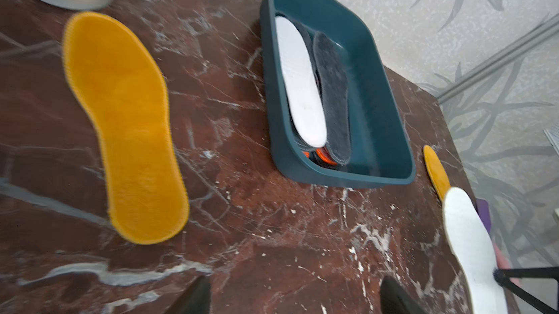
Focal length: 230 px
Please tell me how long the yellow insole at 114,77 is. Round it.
24 cm.
